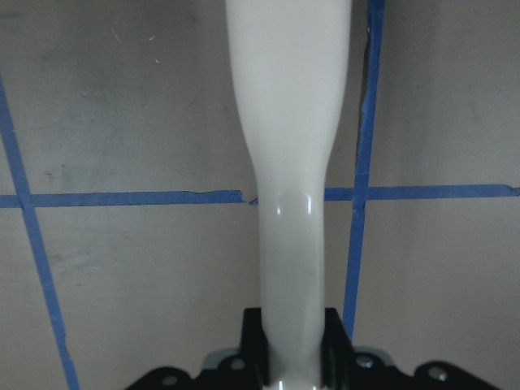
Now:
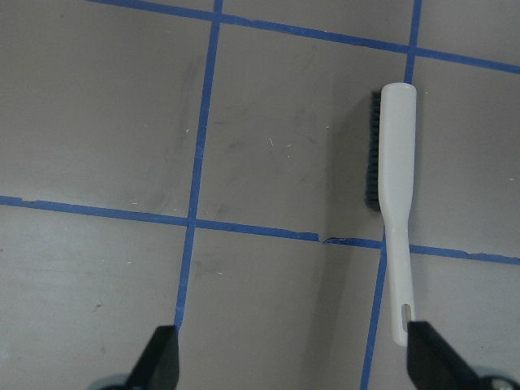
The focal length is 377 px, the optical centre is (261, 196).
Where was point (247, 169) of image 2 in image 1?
[87, 97]
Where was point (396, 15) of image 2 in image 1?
out of view
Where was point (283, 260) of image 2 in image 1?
[191, 237]
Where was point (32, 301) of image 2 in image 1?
out of view
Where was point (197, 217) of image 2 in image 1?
[32, 191]
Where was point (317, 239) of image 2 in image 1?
[240, 199]
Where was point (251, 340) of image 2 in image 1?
[171, 344]
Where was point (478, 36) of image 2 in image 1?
out of view
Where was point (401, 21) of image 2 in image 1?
out of view
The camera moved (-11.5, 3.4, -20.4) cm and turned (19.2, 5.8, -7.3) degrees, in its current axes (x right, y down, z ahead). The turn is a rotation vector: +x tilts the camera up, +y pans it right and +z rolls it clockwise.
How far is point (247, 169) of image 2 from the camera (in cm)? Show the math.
Match in image 1: (87, 97)
Lens distortion: small
Corrected for the turn = (87, 97) rotated by (-19.2, -5.8, 7.3) degrees = (53, 200)
Shift in x = 53 - 247 = -194 px
Pixels from centre = 53 - 261 = -208 px
Depth = (focal length × move right - pixels from centre × move ahead) / shift = (377 × (-11.5) - (-208) × (-20.4)) / (-194) = (-4335.5 - 4243.2) / (-194) = -8578.7 / (-194) = 44.2 cm
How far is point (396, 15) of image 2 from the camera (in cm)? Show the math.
Match in image 1: out of view, so can't triangulate
Estimated depth ≈ 44.6 cm
